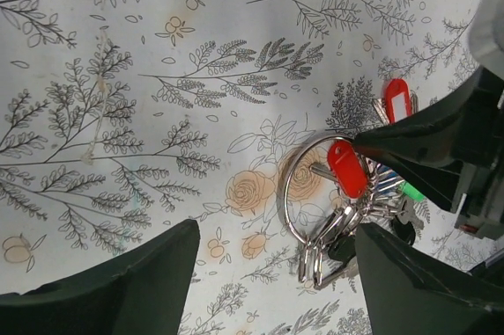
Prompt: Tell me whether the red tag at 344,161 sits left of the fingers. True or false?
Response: False.

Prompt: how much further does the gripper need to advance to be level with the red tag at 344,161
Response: 9.0 centimetres in the pointing direction.

